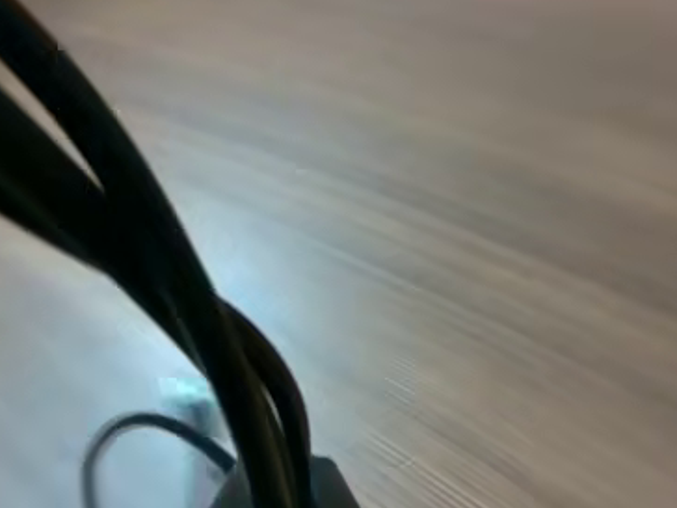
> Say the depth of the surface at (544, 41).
approximately 38.2 cm
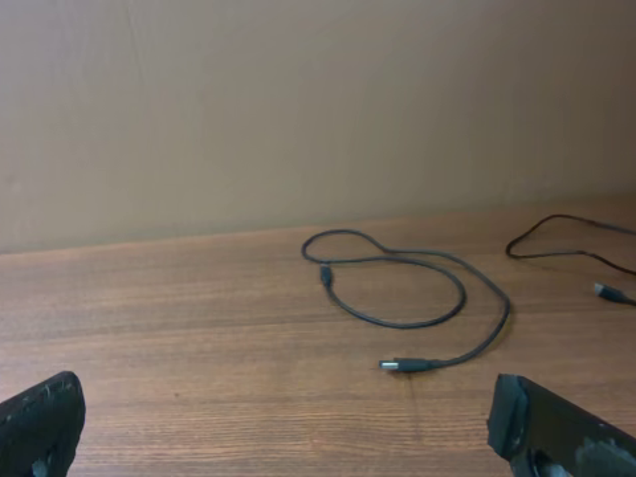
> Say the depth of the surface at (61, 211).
approximately 63.5 cm
